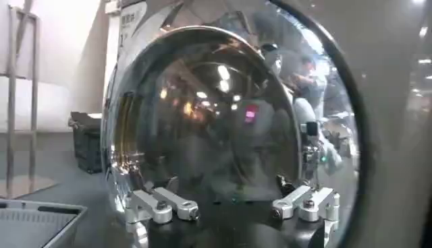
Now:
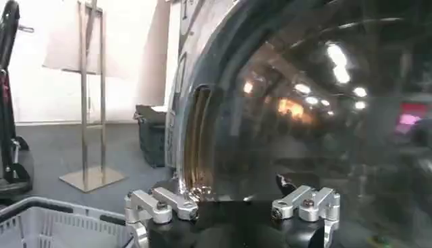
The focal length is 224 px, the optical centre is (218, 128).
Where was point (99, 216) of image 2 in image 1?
[38, 208]
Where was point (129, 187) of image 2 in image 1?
[61, 192]
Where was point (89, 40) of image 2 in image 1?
[20, 45]
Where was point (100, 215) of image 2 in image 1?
[38, 207]
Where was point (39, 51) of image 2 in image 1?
out of view
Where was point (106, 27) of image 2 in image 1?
[41, 33]
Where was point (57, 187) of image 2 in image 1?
out of view
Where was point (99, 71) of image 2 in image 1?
[31, 76]
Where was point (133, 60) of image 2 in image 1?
[70, 68]
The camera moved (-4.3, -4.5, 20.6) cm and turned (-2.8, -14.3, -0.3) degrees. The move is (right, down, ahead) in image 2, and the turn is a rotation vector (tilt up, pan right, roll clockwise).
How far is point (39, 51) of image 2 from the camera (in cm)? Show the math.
Same point in image 1: out of view, so can't triangulate
Depth by eye ≈ 248.1 cm
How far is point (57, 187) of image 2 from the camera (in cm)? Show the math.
Same point in image 1: out of view, so can't triangulate
Depth by eye ≈ 124.3 cm
